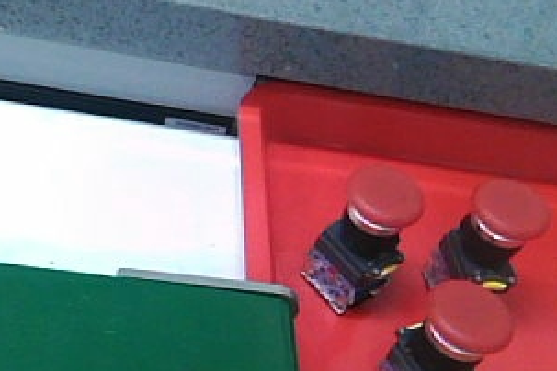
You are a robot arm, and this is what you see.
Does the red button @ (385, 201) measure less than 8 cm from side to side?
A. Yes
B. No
A
